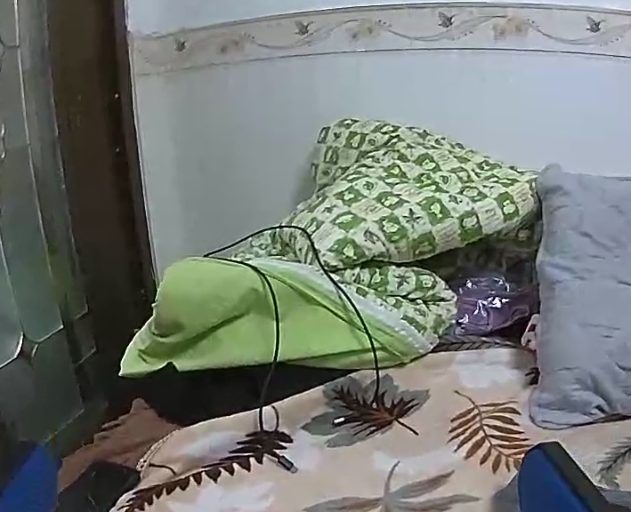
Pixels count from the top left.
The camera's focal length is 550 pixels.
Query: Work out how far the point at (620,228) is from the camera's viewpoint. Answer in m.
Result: 0.732 meters
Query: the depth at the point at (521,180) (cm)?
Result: 84.2 centimeters
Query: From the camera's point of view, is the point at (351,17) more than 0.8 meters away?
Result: Yes
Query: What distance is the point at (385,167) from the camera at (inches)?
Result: 35.6 inches
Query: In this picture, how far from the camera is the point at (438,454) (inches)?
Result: 24.1 inches
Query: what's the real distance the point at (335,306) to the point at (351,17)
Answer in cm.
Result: 67.7 centimeters
